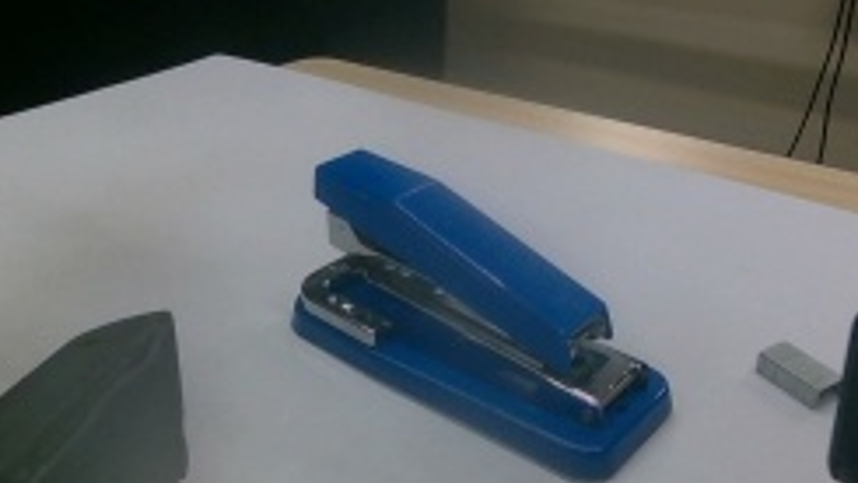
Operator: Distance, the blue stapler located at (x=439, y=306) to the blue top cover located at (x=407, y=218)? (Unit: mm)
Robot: 30
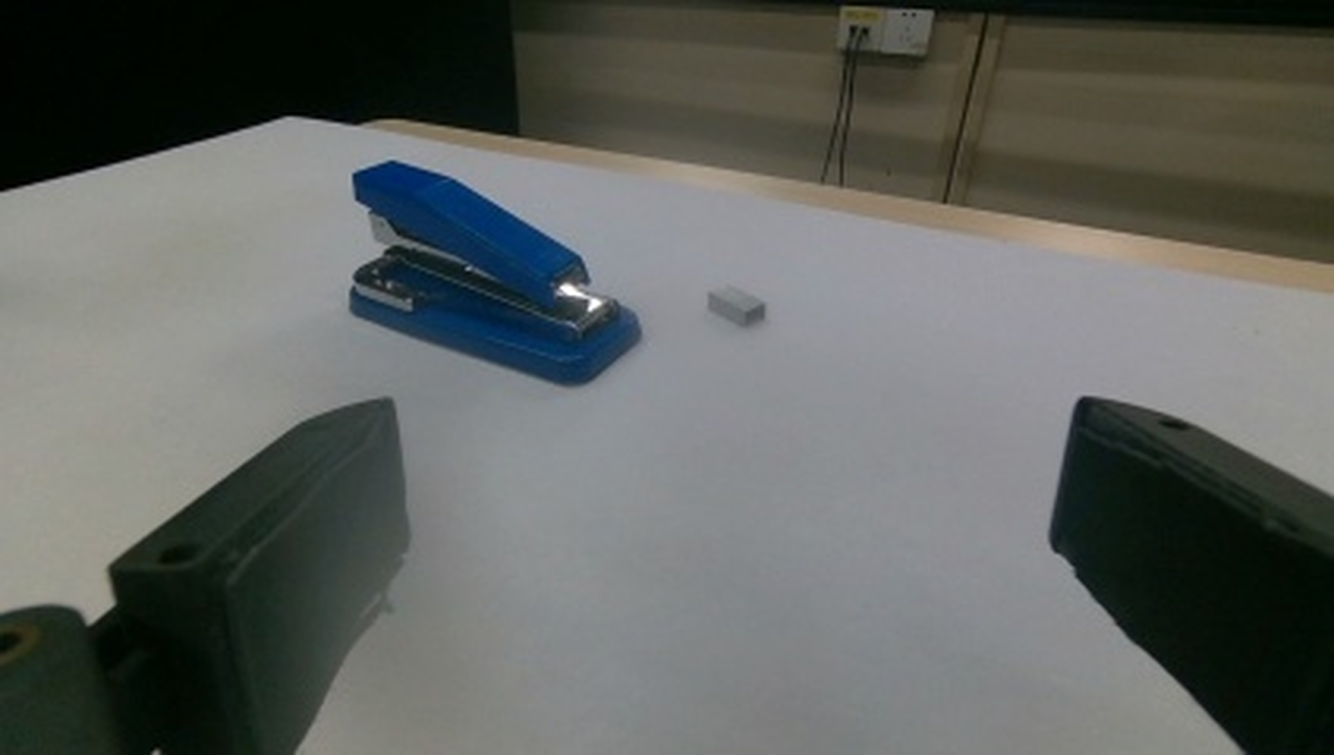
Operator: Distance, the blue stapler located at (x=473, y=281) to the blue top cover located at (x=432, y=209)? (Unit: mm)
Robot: 33
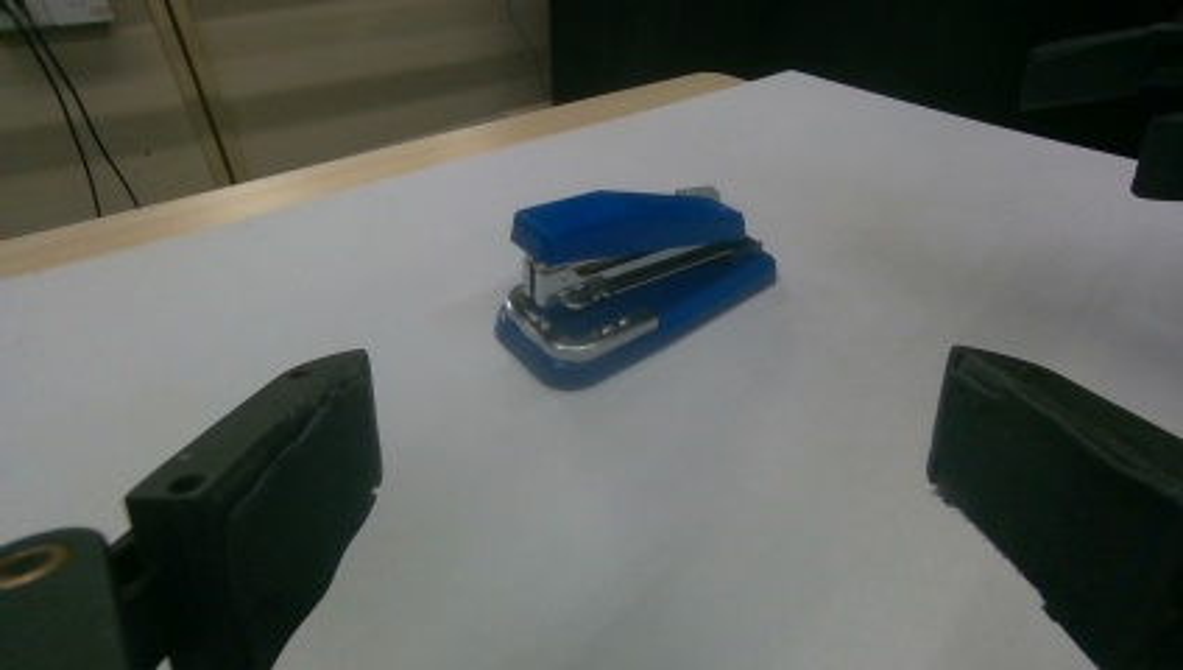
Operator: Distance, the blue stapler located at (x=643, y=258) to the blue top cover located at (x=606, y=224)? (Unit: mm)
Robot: 32
